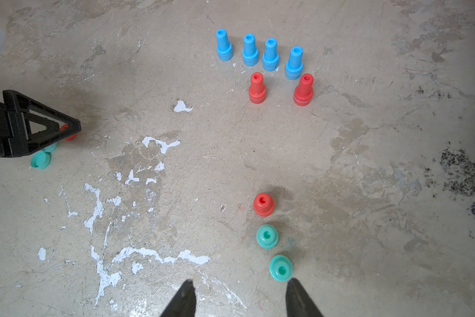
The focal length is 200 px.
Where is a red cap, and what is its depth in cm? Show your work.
Location: (264, 206)
Endpoints: (258, 215), (269, 195)
Span in pixels = √((269 − 258)² + (215 − 195)²) = 23 px
Real span ≈ 2.8 cm
Distance = focal length × real span ÷ span in pixels = 200 × 2.8 ÷ 23 = 24.3 cm
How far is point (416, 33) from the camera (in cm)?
31.4
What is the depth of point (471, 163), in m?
0.246
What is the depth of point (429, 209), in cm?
23.6
